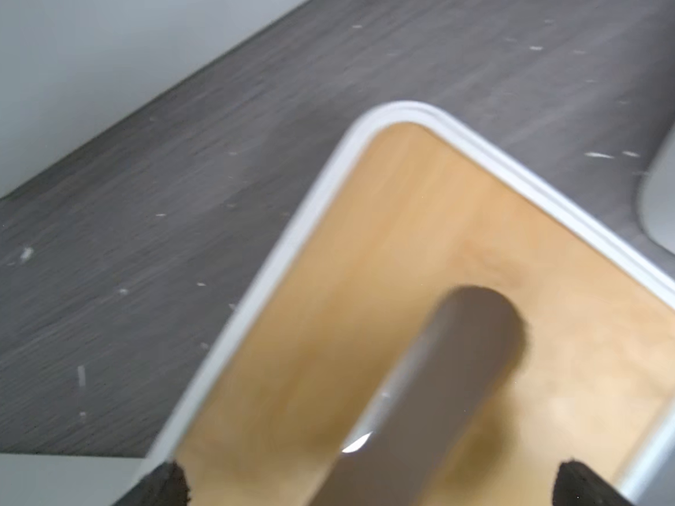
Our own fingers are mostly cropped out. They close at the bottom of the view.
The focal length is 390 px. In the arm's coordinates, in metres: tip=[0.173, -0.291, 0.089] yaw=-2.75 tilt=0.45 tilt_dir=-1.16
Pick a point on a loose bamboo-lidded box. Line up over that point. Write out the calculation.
Loose bamboo-lidded box: at (458, 248)
Spot straight below the gripper: (364, 461)
Error right in the picture ≈ 0.026 m
Error up in the picture ≈ 0.055 m
Picture right, in the arm's axes = (cos(yaw), sin(yaw)) = (cos(-2.75), sin(-2.75)) = (-0.924, -0.382)
Picture up, in the arm's axes = (-sin(yaw), cos(yaw)) = (0.382, -0.924)
Move = error right · picture right + error up · picture up = 0.026 · (-0.924, -0.382) + 0.055 · (0.382, -0.924) = (-0.003, -0.061) m
Target = tip + move = (0.173, -0.291) + (-0.003, -0.061) = (0.170, -0.352) m
Distance to move = √((-0.003)² + (-0.061)²) = 0.061 m
Lined up to begin with (within 0.02 m)? 0.061 ≥ 0.02, so no
